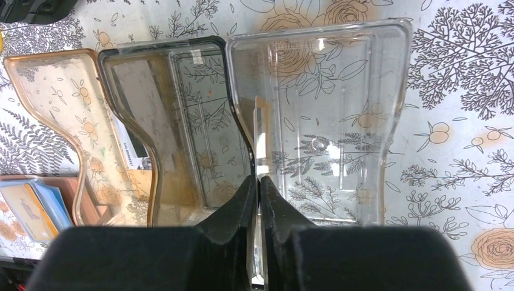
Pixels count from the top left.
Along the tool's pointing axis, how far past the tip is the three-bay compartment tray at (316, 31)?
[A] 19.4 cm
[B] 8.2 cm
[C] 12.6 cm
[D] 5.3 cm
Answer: [B] 8.2 cm
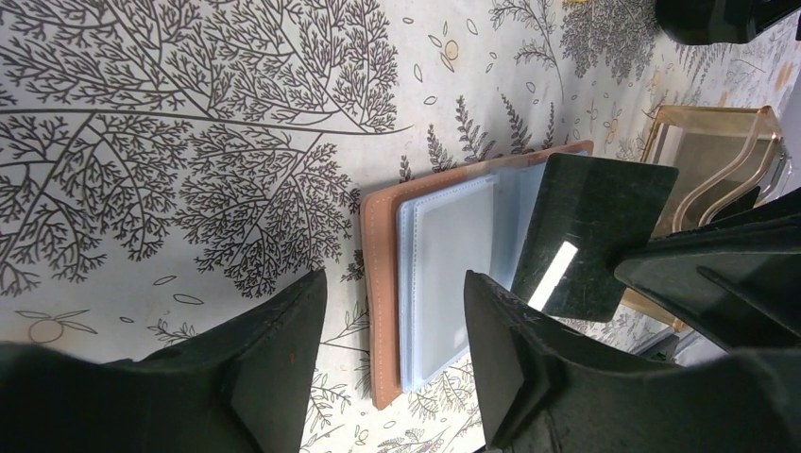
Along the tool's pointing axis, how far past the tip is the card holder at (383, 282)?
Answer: 0.8 cm
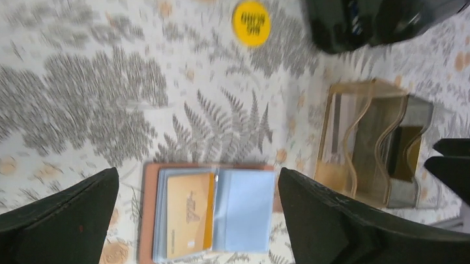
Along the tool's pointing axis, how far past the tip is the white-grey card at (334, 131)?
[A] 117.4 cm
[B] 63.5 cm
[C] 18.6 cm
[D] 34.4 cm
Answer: [C] 18.6 cm
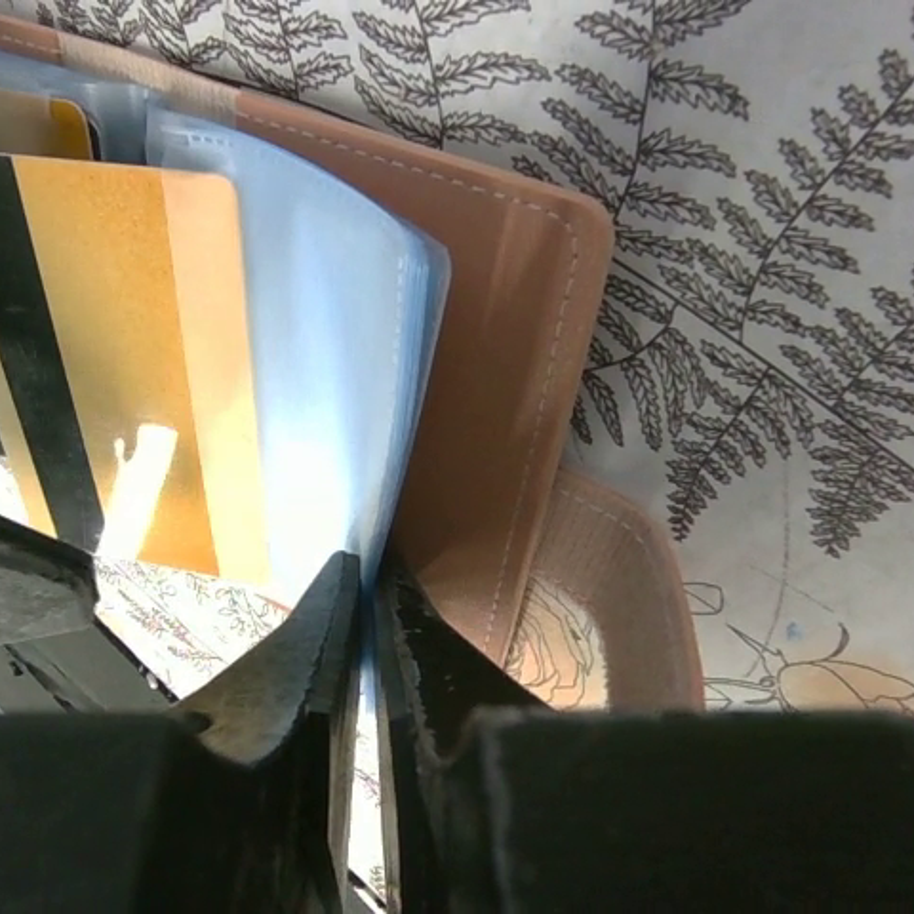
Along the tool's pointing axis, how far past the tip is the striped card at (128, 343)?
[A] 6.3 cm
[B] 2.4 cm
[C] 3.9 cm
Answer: [B] 2.4 cm
